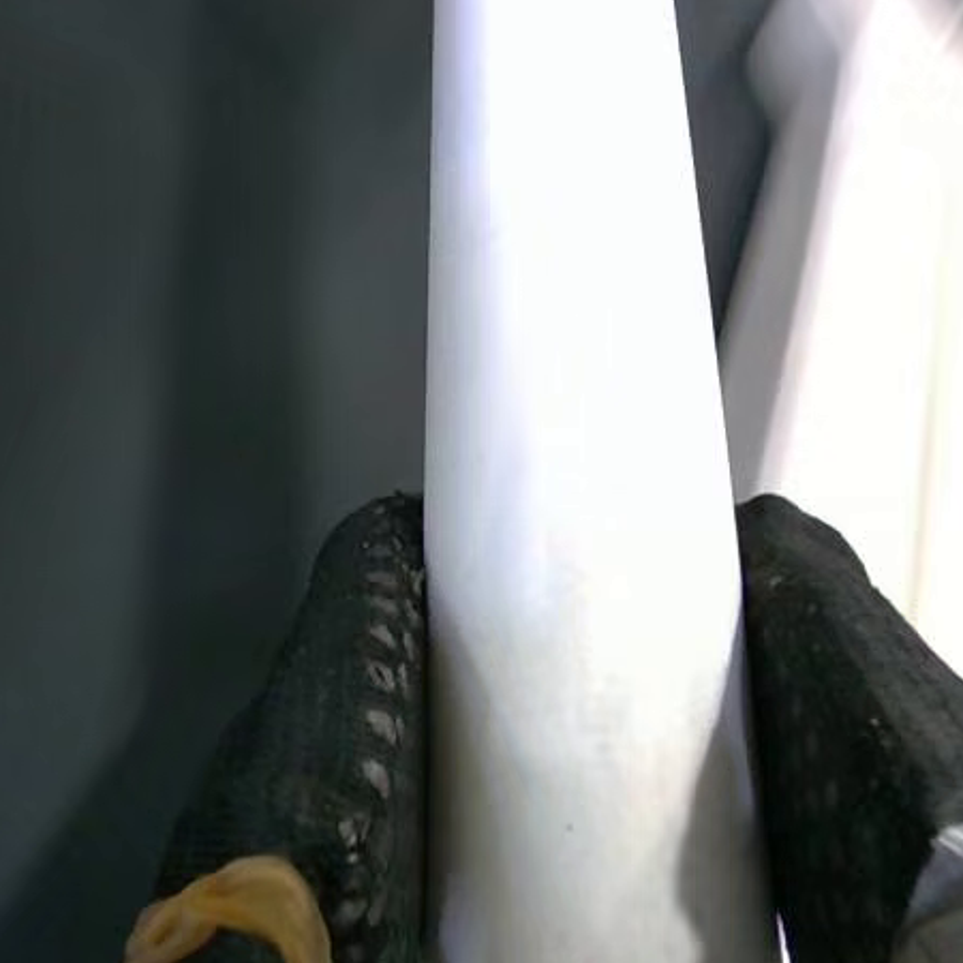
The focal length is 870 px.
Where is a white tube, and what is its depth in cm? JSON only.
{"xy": [598, 861], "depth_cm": 6.6}
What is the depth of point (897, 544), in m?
0.19
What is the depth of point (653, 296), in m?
0.09
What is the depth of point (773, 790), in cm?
7.0
